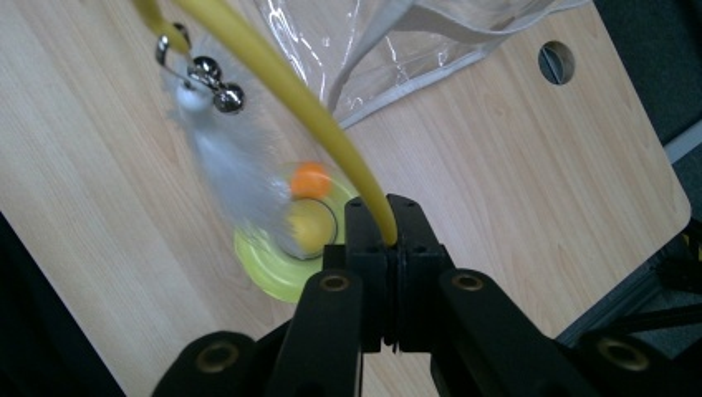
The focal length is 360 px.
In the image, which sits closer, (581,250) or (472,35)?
(472,35)

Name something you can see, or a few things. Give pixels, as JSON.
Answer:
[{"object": "white feather", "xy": [239, 177]}, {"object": "thin yellow wand", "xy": [282, 81]}]

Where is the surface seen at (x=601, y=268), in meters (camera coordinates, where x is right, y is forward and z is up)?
(0.280, 0.398, -0.079)

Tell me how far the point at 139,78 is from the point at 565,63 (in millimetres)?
427

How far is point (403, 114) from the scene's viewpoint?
13.59 inches

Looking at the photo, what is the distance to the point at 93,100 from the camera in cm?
27.9

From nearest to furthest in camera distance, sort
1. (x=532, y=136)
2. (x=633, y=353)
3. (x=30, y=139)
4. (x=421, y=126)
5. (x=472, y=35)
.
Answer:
(x=633, y=353) < (x=472, y=35) < (x=30, y=139) < (x=421, y=126) < (x=532, y=136)

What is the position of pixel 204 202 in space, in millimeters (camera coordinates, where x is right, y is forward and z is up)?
(-121, 297, -4)

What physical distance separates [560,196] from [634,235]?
113 millimetres

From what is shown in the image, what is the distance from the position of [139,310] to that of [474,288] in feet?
0.962

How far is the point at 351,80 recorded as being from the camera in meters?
0.333

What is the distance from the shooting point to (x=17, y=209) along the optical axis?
0.265m

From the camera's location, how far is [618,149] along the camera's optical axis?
1.348ft

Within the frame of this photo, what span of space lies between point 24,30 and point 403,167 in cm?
32.0

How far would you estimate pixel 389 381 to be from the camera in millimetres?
333

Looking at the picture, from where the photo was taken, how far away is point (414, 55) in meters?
0.345

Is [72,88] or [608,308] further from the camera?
[608,308]

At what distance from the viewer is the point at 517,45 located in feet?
1.251
